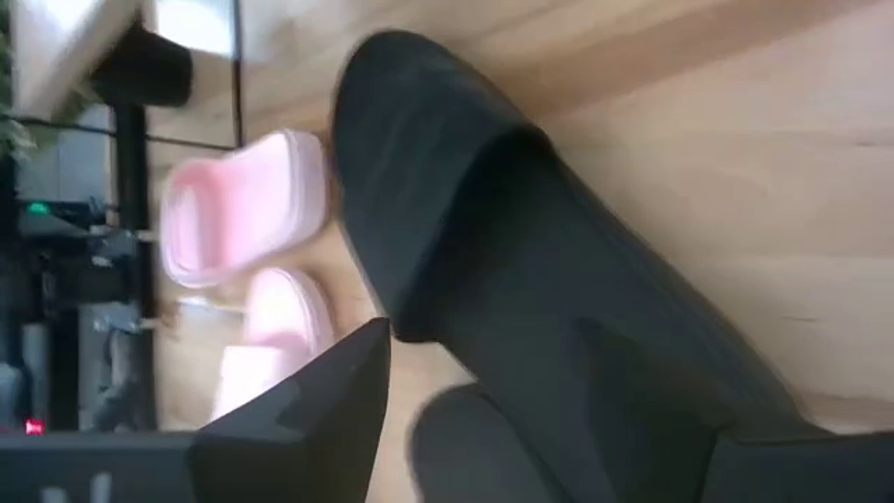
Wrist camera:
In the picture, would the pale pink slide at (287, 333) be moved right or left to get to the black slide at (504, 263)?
right

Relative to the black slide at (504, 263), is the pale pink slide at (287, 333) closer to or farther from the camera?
farther

